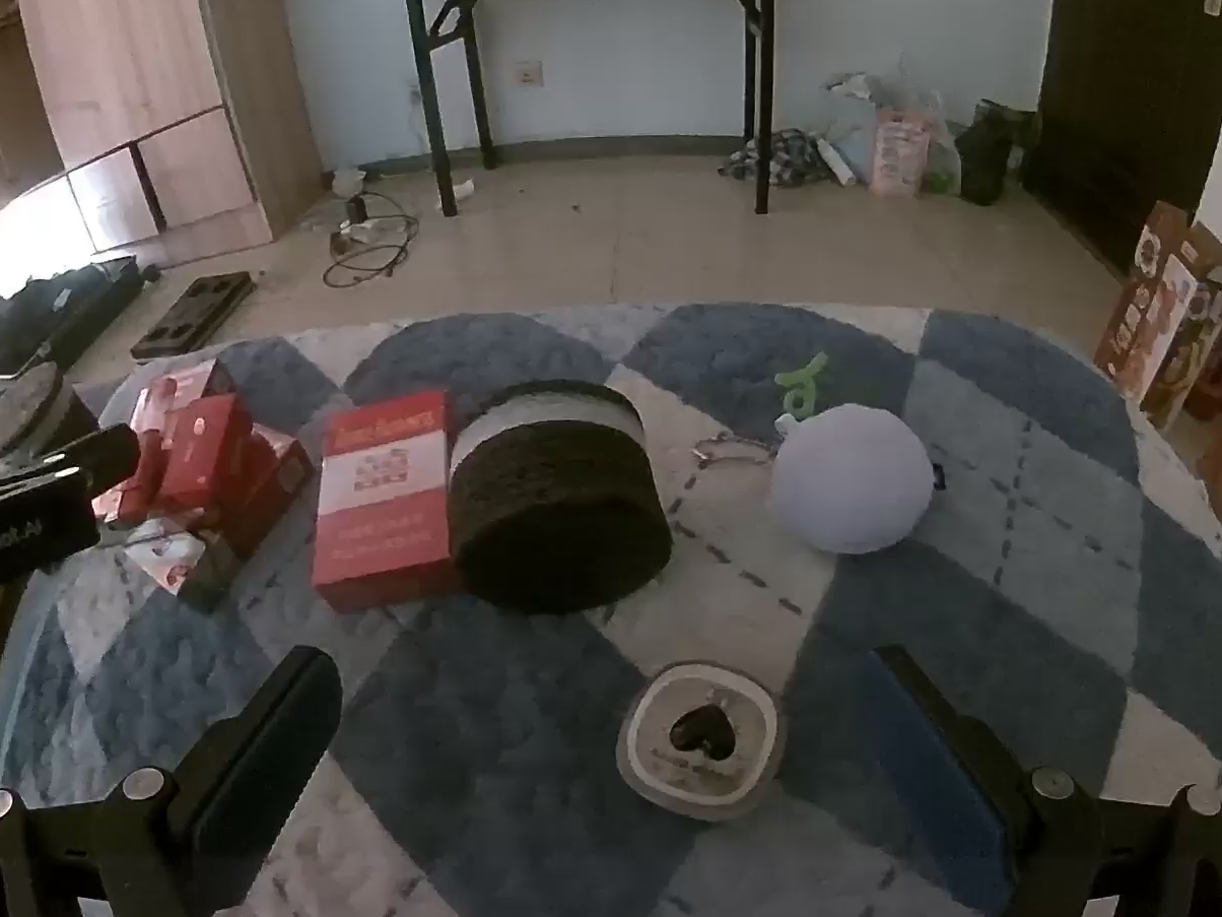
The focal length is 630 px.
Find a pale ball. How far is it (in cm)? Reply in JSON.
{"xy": [853, 478], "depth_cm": 22.2}
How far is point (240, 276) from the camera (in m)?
1.442
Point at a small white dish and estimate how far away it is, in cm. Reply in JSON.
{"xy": [700, 742], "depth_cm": 17.3}
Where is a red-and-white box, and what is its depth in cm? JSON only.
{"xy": [386, 499], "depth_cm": 24.9}
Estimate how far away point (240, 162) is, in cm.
146.8
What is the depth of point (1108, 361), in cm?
98.0
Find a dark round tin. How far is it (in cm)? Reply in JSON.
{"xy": [558, 499], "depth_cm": 18.3}
